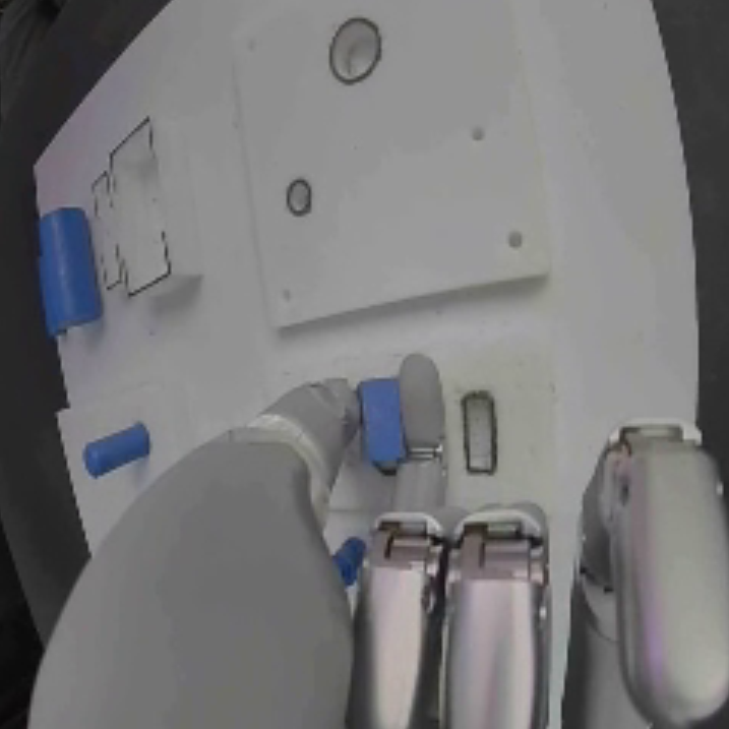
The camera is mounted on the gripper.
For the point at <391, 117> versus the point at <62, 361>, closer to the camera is the point at <391, 117>.
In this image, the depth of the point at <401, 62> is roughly 0.141 m.
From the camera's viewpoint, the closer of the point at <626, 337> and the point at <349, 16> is the point at <626, 337>.
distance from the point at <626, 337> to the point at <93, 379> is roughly 0.309 m
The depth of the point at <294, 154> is 0.163 m.
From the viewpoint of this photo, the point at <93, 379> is 0.258 m away.
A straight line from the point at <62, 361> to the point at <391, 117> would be 0.285 m long.
